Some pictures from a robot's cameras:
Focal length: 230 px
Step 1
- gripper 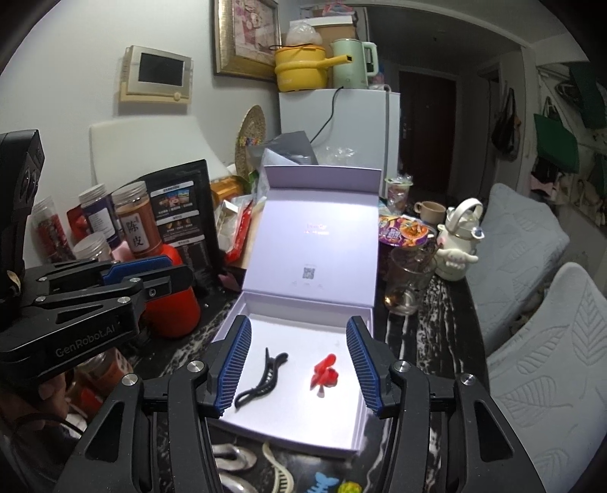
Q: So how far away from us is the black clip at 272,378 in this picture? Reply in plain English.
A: The camera is 292 millimeters from the black clip at 272,378.
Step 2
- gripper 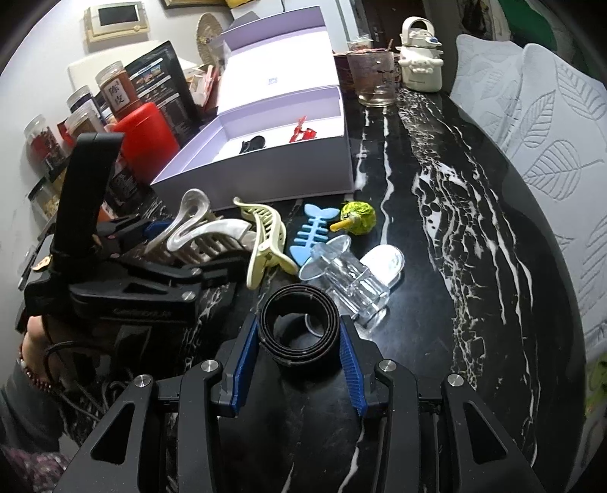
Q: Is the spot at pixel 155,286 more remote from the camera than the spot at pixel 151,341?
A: no
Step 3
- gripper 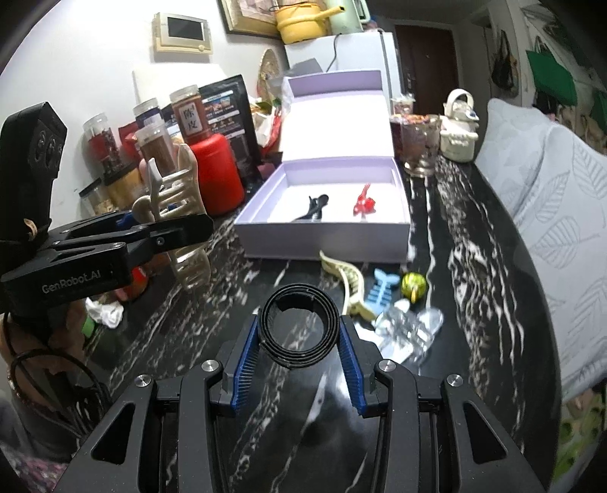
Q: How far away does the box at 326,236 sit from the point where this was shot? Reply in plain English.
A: That's 271 millimeters.
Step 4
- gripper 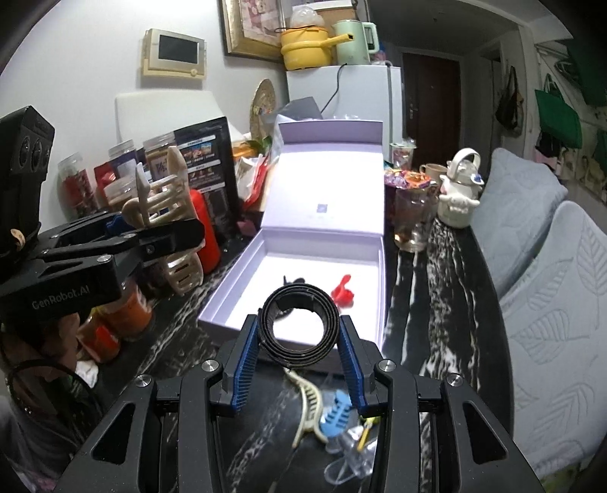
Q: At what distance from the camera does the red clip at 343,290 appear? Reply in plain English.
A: The depth is 324 millimeters.
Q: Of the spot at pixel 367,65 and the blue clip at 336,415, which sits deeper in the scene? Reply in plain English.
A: The spot at pixel 367,65, by depth.
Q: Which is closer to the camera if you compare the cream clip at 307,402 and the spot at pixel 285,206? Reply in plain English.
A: That would be the cream clip at 307,402.
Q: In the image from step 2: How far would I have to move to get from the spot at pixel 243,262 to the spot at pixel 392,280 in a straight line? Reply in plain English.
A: 106 millimeters or so.
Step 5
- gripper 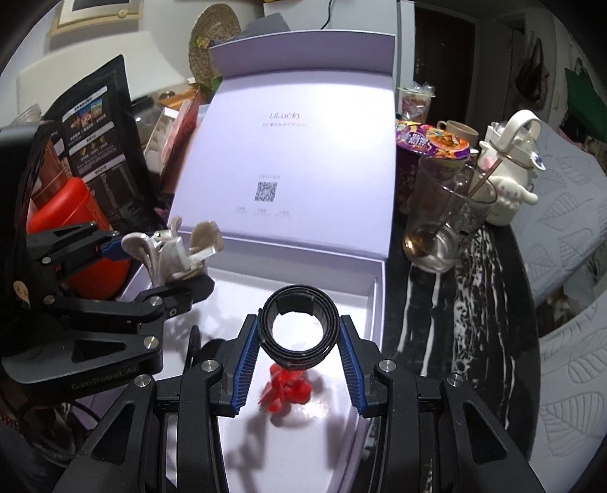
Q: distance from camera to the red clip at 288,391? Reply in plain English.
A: 151 millimeters or so.
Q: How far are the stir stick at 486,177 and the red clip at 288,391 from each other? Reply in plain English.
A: approx 266 millimeters
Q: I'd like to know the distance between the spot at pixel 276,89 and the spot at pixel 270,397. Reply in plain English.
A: It comes to 306 millimeters.
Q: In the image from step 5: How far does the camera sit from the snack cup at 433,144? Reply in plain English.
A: It's roughly 230 millimeters from the lens.
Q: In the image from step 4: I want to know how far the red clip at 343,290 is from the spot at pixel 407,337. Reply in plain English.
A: I get 113 millimeters.
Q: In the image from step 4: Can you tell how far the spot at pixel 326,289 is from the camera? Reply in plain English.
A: Looks like 366 millimeters.
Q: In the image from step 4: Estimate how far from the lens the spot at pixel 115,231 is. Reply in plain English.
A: I'd say 137 millimeters.
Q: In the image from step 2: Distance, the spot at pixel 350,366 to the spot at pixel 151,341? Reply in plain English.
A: Looks like 168 millimeters.
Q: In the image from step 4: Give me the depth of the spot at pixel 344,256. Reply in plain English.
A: That's 415 millimeters.
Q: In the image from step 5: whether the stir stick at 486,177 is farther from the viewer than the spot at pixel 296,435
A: yes
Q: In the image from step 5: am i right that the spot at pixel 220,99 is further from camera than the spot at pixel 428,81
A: no
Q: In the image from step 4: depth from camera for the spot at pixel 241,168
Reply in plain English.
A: It's about 504 millimeters away.
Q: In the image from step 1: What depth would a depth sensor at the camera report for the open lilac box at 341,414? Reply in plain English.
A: About 259 millimeters from the camera.
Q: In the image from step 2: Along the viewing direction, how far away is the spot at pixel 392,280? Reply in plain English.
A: 139 millimeters.
